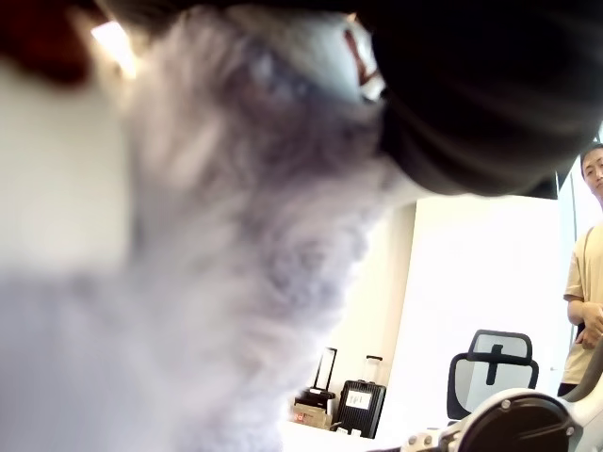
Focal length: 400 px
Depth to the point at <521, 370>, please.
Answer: 5.3 ft
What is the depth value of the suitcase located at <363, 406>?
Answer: 10.6 ft
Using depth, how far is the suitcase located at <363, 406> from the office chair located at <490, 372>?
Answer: 5.9 ft
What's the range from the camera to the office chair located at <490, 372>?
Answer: 5.5 ft
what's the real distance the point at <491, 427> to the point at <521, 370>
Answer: 6.3 ft
